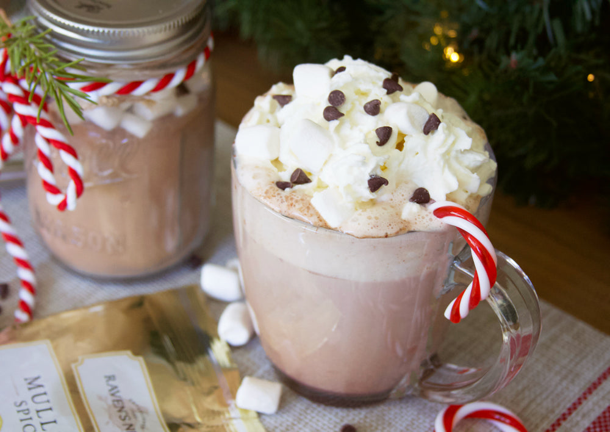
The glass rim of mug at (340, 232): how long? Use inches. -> The estimated length of the glass rim of mug at (340, 232) is 3.1 inches.
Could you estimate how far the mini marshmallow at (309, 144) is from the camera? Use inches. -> The image puts the mini marshmallow at (309, 144) at a depth of 11.3 inches.
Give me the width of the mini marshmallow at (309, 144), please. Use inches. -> The true width of the mini marshmallow at (309, 144) is 0.5 inches.
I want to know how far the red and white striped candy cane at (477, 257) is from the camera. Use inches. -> Looking through the camera, the red and white striped candy cane at (477, 257) is about 11.0 inches away.
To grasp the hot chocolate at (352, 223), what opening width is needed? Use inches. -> A grasp on the hot chocolate at (352, 223) requires a jaw opening of about 3.2 inches.
